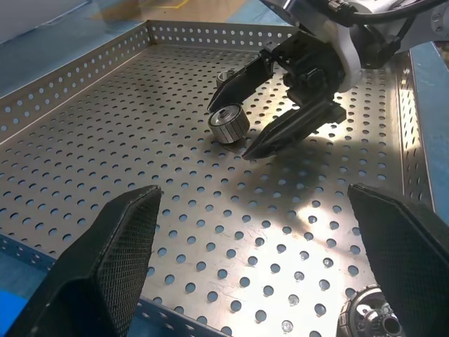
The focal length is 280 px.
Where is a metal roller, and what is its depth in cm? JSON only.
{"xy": [228, 123], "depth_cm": 24.8}
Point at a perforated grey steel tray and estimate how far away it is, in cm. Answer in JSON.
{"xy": [259, 255], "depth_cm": 17.4}
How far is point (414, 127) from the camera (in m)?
0.220
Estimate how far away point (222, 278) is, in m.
0.166
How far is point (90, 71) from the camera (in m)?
0.390
